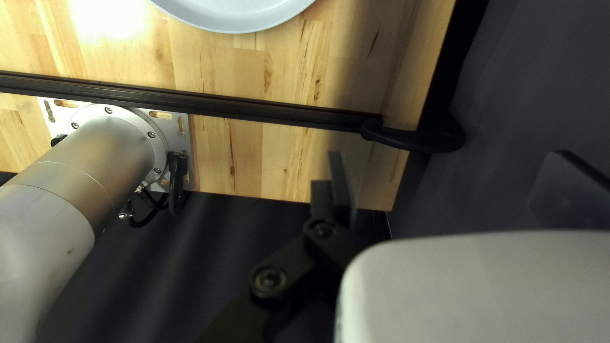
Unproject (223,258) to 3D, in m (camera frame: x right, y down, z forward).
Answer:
(-0.139, 0.158, 0.598)

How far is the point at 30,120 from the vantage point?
0.441 meters

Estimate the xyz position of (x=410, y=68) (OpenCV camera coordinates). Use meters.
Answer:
(0.120, -0.113, 0.376)

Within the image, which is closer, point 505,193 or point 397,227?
point 505,193

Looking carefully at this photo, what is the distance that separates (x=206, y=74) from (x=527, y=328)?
39.2 centimetres

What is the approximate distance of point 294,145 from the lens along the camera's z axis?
44.0cm

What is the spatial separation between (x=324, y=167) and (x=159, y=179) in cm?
23.1

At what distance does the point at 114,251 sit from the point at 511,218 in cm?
61.6

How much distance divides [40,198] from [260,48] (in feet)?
0.832

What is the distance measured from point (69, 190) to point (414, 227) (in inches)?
20.08

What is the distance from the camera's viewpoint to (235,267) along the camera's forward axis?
0.586m

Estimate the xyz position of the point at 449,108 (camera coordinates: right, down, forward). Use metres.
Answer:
(0.224, -0.093, 0.513)

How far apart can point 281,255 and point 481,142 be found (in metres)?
0.406

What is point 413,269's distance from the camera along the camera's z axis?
71 mm

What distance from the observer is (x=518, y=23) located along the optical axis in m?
0.379

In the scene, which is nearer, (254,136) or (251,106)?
(251,106)

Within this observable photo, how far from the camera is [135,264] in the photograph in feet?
1.916

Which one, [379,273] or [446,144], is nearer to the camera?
[379,273]

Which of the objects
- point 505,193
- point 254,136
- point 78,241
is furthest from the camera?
point 254,136

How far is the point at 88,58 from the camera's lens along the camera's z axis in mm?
391

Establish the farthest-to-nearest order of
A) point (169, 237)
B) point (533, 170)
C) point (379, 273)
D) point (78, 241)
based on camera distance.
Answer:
point (169, 237), point (533, 170), point (78, 241), point (379, 273)

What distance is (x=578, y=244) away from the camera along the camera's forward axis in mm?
75

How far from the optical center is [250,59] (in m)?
0.381
